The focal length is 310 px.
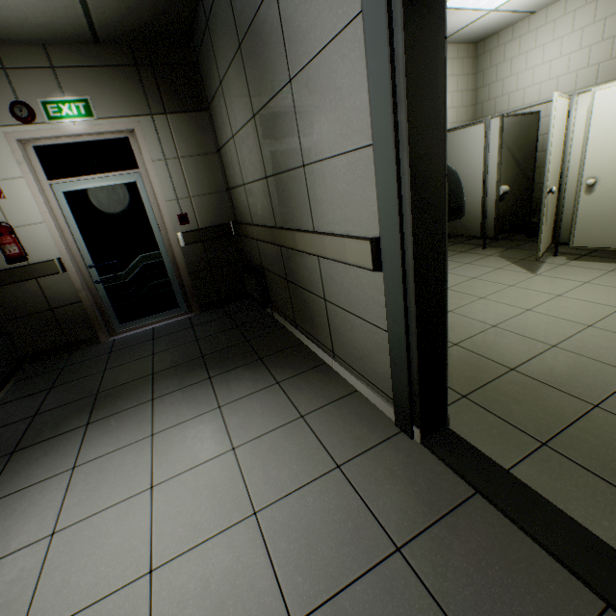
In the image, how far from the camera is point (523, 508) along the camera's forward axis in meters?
1.36

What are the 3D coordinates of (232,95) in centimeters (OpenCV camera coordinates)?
(-72, -203, 295)

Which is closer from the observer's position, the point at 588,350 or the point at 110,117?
the point at 588,350

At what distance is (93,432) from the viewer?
2408 mm

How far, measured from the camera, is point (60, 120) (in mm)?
3418

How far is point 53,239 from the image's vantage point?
3664mm

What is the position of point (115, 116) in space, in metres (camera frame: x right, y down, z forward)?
(-2.26, -2.25, 3.63)

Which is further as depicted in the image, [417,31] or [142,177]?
[142,177]

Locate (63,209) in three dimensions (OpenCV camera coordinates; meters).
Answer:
(-2.99, -1.20, 3.76)

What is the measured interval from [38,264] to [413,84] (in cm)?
437

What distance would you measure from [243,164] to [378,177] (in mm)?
2346

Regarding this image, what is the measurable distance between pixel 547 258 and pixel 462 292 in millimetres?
1672

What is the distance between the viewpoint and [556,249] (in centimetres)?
430

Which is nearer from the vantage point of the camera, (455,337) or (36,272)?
(455,337)

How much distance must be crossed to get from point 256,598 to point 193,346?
2696mm

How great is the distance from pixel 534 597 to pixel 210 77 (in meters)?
4.67

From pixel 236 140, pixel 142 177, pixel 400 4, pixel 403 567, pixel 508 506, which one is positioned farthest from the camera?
pixel 142 177

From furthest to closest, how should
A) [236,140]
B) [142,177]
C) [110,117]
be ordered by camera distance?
[142,177] > [110,117] > [236,140]

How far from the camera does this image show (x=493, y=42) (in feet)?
17.3

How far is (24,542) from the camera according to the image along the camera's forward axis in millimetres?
1644

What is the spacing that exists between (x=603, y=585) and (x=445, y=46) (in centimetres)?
205

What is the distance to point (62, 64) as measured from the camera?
332cm

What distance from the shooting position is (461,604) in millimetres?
1124
